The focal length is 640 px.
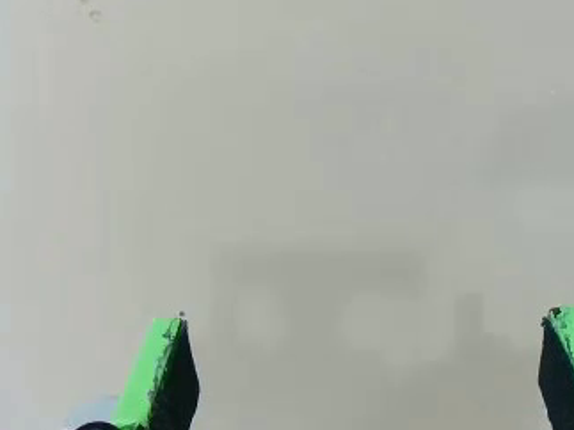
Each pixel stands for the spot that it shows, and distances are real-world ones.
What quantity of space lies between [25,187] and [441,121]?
0.616 ft

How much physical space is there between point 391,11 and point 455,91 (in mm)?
43

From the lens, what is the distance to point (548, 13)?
0.793ft

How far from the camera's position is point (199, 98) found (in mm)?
268

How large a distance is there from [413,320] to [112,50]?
0.575 feet

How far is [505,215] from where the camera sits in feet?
0.788

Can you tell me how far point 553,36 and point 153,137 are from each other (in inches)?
6.82

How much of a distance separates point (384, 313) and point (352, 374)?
2.7 cm

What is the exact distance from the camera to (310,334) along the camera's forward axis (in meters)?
0.252

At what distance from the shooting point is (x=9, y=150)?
287 millimetres

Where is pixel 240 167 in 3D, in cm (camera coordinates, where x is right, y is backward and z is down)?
(-1.9, -26.2, -1.9)

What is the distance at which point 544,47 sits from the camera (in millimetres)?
241

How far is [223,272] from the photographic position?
0.855 ft

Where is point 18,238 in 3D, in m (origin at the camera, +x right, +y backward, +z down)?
(-0.125, -0.282, 0.012)

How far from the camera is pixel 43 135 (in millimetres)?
283

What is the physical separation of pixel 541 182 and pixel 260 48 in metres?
0.128

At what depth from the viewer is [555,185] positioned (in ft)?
0.778

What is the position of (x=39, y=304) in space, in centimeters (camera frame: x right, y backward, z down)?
(-11.2, -27.7, 4.1)
